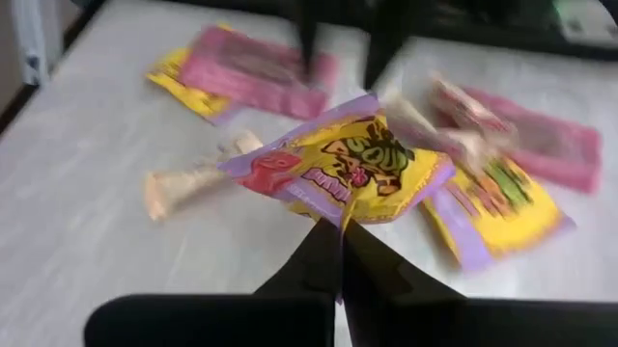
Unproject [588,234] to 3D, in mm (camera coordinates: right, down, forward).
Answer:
(176, 37, 196)

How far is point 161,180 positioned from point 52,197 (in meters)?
0.078

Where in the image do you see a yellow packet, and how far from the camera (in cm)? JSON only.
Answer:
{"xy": [362, 169], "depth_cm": 10.8}

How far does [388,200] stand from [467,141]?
0.129 meters

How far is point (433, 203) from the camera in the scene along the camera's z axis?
0.190 m

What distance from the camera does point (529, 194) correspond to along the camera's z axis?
0.197 m

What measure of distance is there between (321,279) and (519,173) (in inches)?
7.69

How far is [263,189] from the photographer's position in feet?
0.349

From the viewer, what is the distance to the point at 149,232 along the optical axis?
7.47 inches

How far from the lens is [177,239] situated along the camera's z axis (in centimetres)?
18.8

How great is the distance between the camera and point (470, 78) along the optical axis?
0.833ft

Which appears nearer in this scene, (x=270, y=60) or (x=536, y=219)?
(x=536, y=219)

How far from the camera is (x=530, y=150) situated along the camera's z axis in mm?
223

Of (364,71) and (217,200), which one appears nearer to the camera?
(364,71)

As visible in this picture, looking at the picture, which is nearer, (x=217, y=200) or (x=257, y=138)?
(x=217, y=200)

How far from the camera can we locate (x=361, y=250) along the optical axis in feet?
0.260

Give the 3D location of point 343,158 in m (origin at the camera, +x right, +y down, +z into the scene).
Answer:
(0.012, -0.006, 0.111)

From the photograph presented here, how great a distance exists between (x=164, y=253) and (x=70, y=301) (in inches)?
2.09
